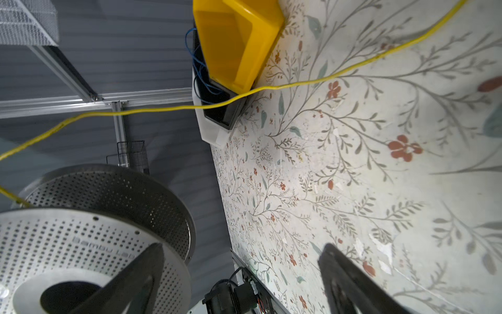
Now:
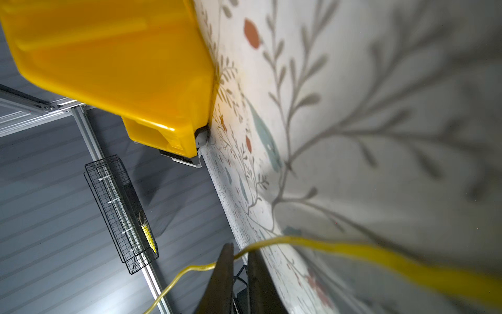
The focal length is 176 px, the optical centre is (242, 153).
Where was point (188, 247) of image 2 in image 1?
hidden
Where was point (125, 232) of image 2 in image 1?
hidden
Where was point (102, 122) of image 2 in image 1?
[133, 119]
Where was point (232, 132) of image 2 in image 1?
[286, 55]
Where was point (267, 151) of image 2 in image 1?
[313, 34]
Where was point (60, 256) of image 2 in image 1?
hidden
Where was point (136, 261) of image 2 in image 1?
hidden
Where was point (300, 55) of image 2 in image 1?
out of view
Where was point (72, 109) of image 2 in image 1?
[113, 103]
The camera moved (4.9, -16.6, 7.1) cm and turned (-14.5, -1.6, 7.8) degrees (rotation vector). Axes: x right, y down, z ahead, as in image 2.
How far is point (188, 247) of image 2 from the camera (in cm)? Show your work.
In image 1: hidden, so can't triangulate
Depth ≈ 77.7 cm
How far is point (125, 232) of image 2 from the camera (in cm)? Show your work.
In image 1: hidden, so can't triangulate
Depth ≈ 69.2 cm
